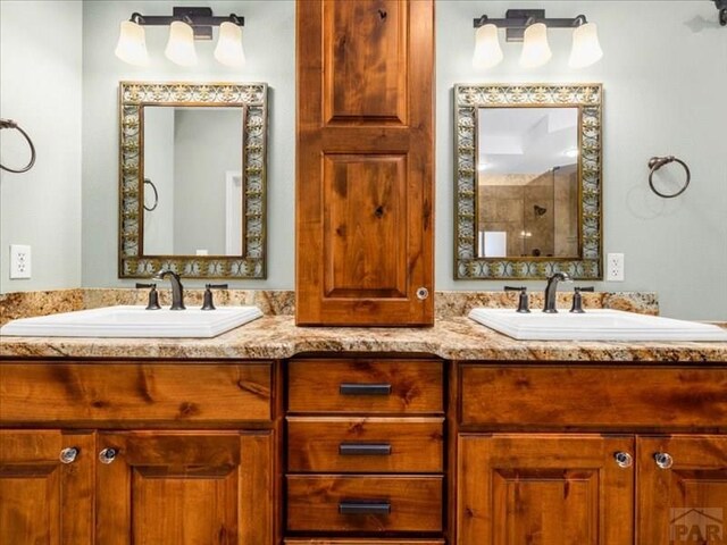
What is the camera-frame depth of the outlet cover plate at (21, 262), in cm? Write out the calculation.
Edge pixels: (20, 244), (20, 279)
Real span across the view ≈ 12.0 cm
Span in the image = 279 − 244 = 35 px
Focal length ≈ 410 px
Distance from the camera = focal length × real span ÷ span in the image = 410 × 12.0 ÷ 35 = 140.6 cm
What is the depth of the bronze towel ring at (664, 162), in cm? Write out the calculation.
Edge pixels: (647, 177), (690, 177)
Real span across the view ≈ 16.9 cm
Span in the image = 690 − 647 = 43 px
Distance from the camera = focal length × real span ÷ span in the image = 410 × 16.9 ÷ 43 = 161.1 cm
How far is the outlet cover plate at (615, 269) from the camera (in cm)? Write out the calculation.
Edge pixels: (615, 252), (615, 281)
Real span across the view ≈ 11.5 cm
Span in the image = 281 − 252 = 29 px
Distance from the camera = focal length × real span ÷ span in the image = 410 × 11.5 ÷ 29 = 162.6 cm
